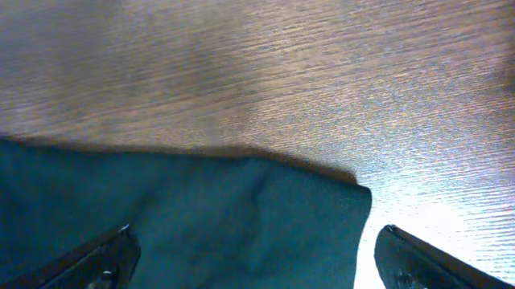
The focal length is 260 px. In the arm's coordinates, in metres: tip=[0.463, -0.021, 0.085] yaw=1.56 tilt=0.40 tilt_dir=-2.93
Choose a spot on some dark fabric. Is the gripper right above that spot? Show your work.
Dark fabric: at (249, 223)
Spot straight below the gripper: (267, 188)
Error right in the image ~ -0.013 m
Error up in the image ~ -0.027 m
Image right, in the arm's axes = (cos(yaw), sin(yaw)) = (cos(1.56), sin(1.56)) = (0.011, 1.000)
Image up, in the arm's axes = (-sin(yaw), cos(yaw)) = (-1.000, 0.011)
Move = error right * image right + error up * image up = -0.013 * (0.011, 1.000) + (-0.027) * (-1.000, 0.011) = (0.027, -0.013) m
Goal = tip + move = (0.463, -0.021) + (0.027, -0.013) = (0.490, -0.034) m
Distance to move = sqrt(0.027**2 + (-0.013)**2) = 0.030 m
Lined up (within 0.02 m)? 0.030 >= 0.02, so no
